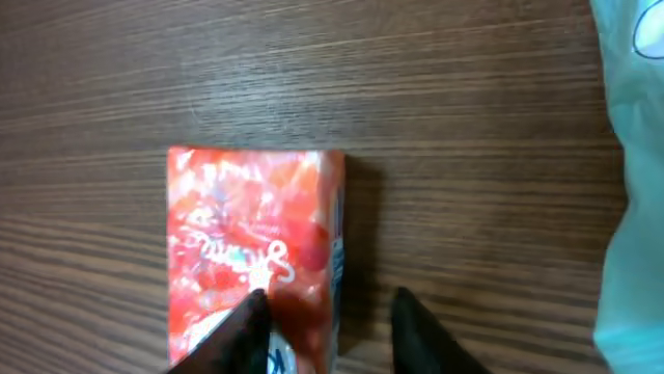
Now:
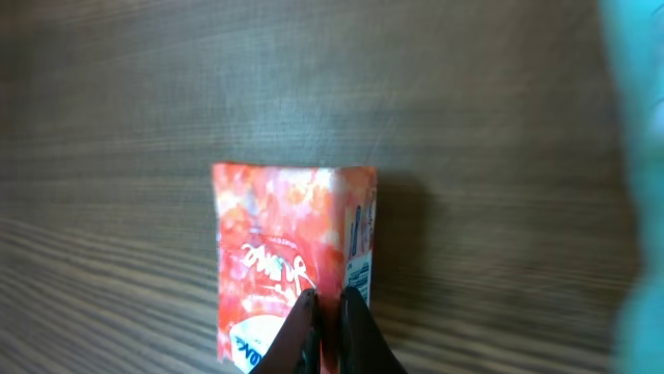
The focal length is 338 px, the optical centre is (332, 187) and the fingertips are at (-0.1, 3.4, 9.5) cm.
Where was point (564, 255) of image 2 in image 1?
[542, 204]
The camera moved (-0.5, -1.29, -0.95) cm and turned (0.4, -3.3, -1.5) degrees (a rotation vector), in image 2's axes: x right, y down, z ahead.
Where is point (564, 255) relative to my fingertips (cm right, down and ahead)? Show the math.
In image 1: (542, 204)
Lens distortion: small
With the camera's turn undone = (542, 204) rotated by (-0.4, 3.3, 1.5) degrees = (570, 213)
Parallax in y = 213 - 255 = -42 px
Pixels from centre = 213 - 187 = 26 px
Depth = (focal length * move down - pixels from centre * move ahead) / parallax = (338 * (-1.29) - 26 * (-0.95)) / (-42) = (-436.02 - (-24.7)) / (-42) = -411.32 / (-42) = 9.8 cm
Right of the camera = (x - centre x) * depth / focal length = (564 - 332) * 9.8 / 338 = 6.7 cm
Down from the camera = (y - centre y) * depth / focal length = (255 - 187) * 9.8 / 338 = 2.0 cm
Offset = (right, down, depth) - fingertips = (6.7, 2.0, 9.8) - (-0.1, 3.4, 9.5) = (6.8, -1.4, 0.3) cm
Would the fingertips close on that exact spot? no
